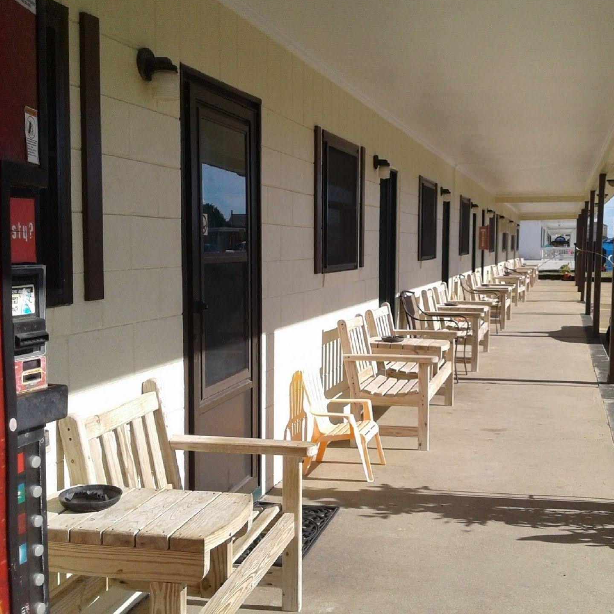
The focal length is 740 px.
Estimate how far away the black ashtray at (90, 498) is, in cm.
223.2
